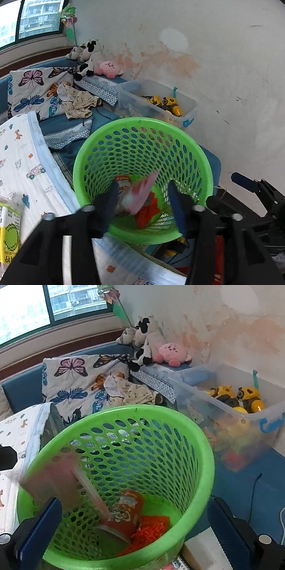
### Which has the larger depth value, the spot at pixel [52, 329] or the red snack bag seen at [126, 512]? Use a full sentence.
Between the red snack bag seen at [126, 512] and the spot at pixel [52, 329], the one that lies farther from the camera is the spot at pixel [52, 329].

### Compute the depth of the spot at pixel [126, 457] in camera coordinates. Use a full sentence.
The range from the camera to the spot at pixel [126, 457] is 37.6 cm.

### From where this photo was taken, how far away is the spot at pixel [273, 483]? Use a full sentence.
The depth of the spot at pixel [273, 483] is 50.4 cm.

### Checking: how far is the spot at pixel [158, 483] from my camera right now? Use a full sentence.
The spot at pixel [158, 483] lies at roughly 39.8 cm from the camera.

